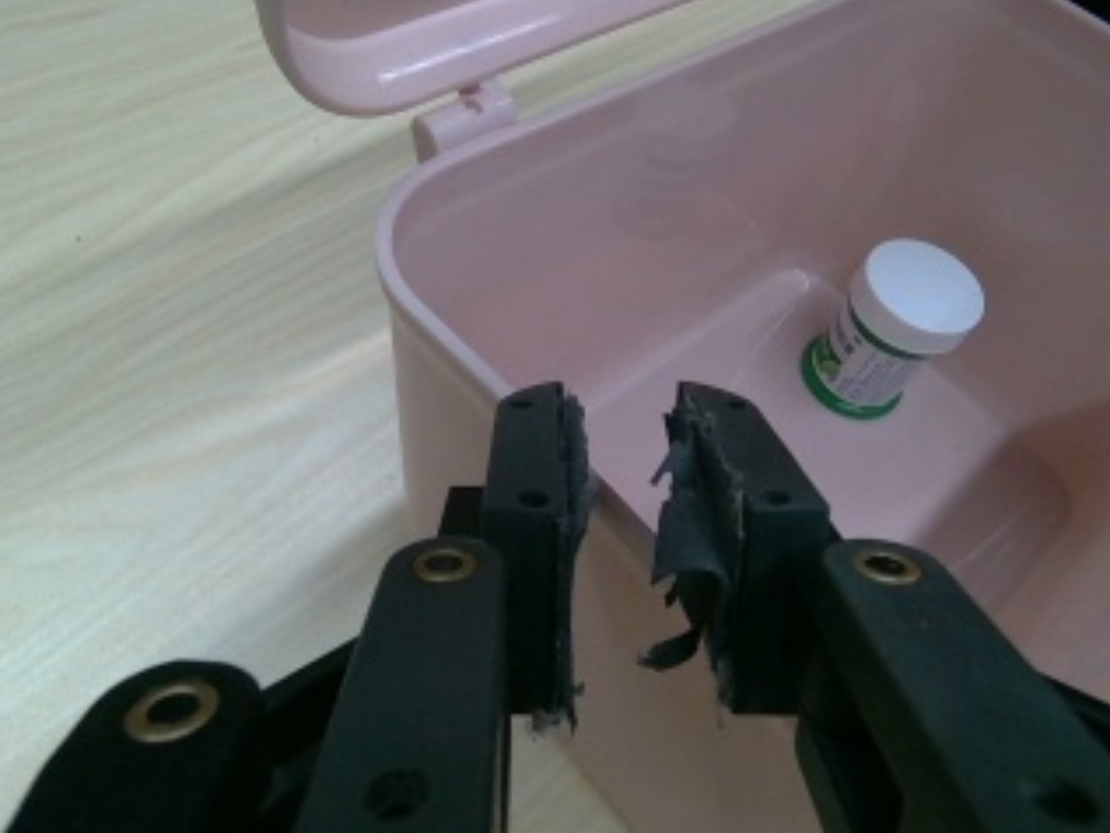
* **the small white bottle at (915, 299) span:** 6.5 centimetres
* **width of the small white bottle at (915, 299):** 3.2 centimetres
* **the small white bottle at (915, 299) observed depth:** 24.0 centimetres
